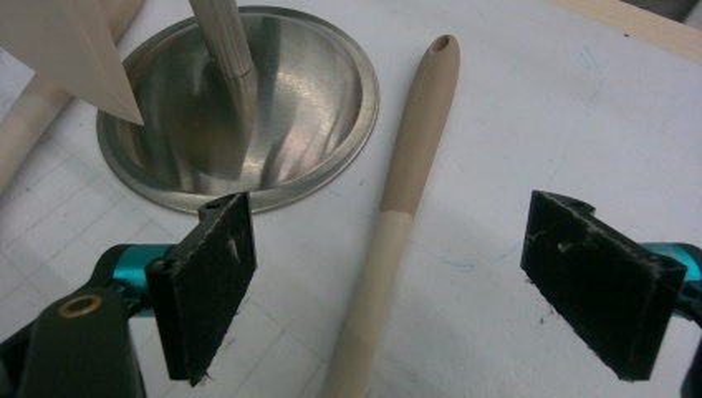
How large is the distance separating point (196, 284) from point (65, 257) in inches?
4.96

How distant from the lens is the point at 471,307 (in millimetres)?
145

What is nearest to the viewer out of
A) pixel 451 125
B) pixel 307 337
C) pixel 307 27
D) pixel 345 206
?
pixel 307 337

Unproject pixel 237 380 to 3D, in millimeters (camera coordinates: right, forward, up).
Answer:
(-41, 130, -66)

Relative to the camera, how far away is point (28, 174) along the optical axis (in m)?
0.168

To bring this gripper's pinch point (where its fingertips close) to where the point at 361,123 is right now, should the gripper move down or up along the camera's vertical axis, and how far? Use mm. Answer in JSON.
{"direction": "up", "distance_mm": 44}

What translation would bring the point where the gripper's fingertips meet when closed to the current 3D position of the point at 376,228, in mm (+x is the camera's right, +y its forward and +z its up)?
(2, 41, -6)

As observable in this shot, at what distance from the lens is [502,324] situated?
0.142 m

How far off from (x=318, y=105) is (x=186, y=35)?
0.099 meters

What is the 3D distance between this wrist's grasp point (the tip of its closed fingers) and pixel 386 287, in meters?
0.040

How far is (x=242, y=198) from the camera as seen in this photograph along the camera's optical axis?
0.283 ft

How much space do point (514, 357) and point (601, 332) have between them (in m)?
0.074

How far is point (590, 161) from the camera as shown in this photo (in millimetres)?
181

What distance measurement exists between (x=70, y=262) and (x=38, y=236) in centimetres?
2.1

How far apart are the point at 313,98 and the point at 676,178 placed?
0.609 feet

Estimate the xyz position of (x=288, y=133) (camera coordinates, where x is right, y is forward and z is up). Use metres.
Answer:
(-0.031, 0.177, 0.032)

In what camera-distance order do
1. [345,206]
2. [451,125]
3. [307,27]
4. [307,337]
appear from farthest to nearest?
[307,27]
[451,125]
[345,206]
[307,337]

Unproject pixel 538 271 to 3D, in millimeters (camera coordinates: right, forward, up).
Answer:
(47, 90, -18)

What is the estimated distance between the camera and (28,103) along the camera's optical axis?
0.550 feet

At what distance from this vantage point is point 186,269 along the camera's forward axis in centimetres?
6.2

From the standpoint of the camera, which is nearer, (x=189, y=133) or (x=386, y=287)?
(x=386, y=287)

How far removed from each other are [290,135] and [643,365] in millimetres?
152

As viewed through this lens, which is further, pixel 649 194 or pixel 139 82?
pixel 139 82

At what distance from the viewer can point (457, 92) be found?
201 mm

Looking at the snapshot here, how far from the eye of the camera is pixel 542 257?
8.8 cm

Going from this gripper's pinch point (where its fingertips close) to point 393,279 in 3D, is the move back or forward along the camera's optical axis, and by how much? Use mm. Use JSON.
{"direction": "forward", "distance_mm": 31}

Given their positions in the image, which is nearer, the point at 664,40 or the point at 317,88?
the point at 317,88
